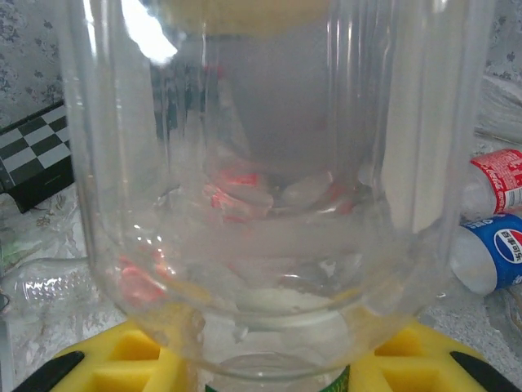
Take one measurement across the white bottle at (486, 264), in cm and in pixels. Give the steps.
Actual size ≈ 5.9 cm
Opposite edges: (486, 219), (486, 294)
Size in pixels = 294 - 219 = 75 px
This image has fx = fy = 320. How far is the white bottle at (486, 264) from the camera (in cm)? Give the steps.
Depth = focal length * actual size / size in pixels = 320 * 5.9 / 75 = 25.2 cm
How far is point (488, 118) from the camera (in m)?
0.421
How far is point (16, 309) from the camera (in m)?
0.332
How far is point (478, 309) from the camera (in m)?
0.264
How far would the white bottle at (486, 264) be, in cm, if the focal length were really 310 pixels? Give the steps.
Depth = focal length * actual size / size in pixels = 310 * 5.9 / 75 = 24.4 cm
